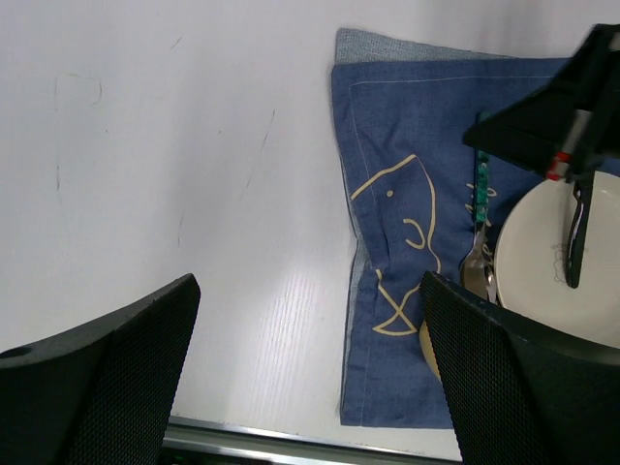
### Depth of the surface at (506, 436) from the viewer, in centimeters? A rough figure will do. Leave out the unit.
8

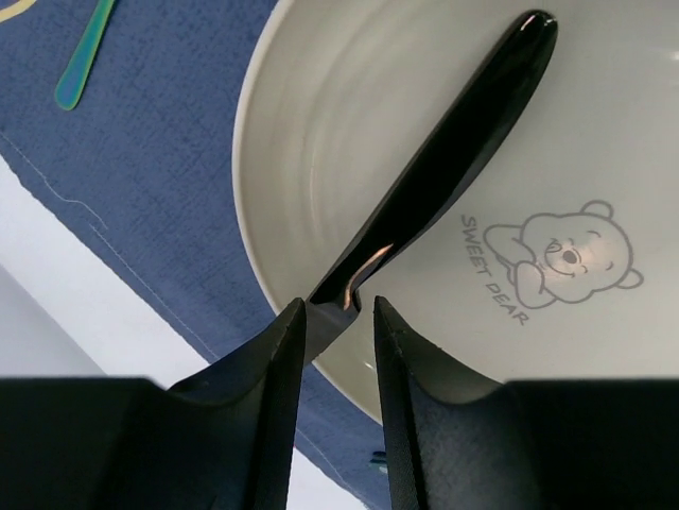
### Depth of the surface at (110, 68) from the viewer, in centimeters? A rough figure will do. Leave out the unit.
17

